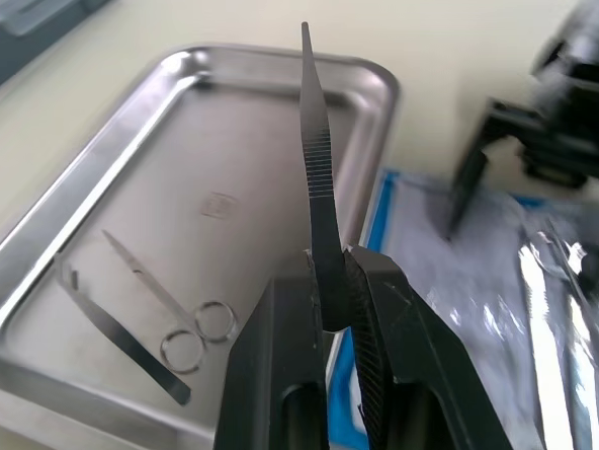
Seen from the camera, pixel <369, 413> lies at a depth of 2.7 inches.
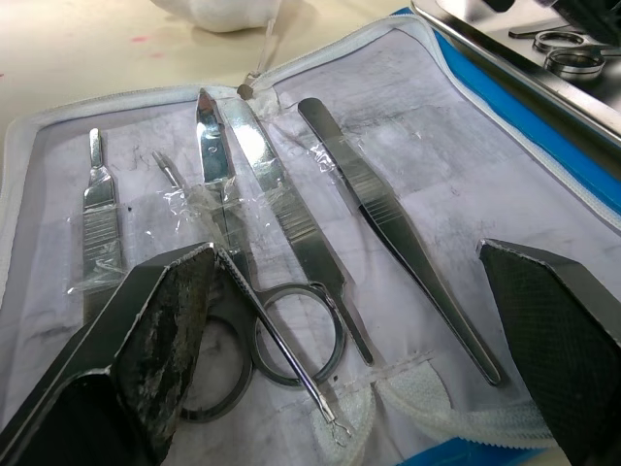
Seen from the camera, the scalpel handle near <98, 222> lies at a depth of 4.7 inches.
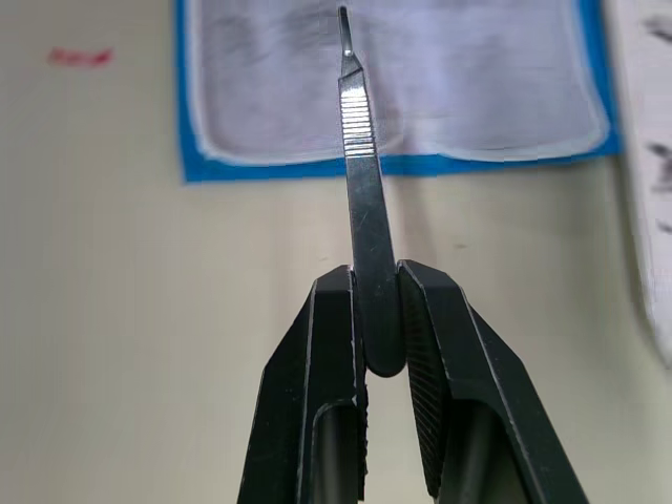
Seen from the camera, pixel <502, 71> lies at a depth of 7.0 inches.
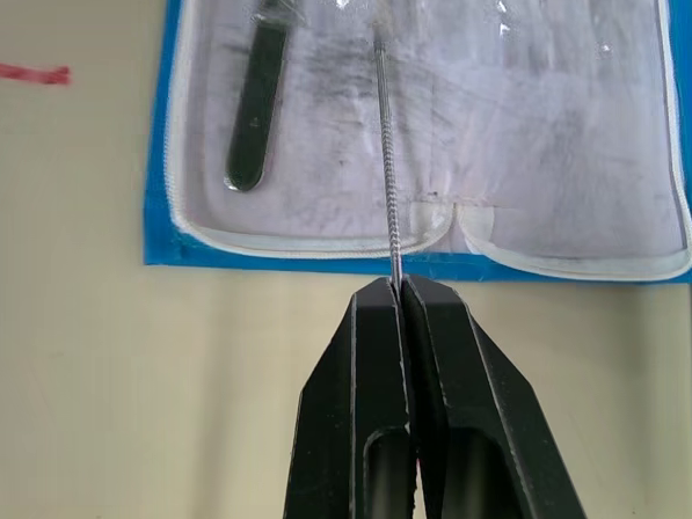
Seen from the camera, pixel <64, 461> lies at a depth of 4.7 inches.
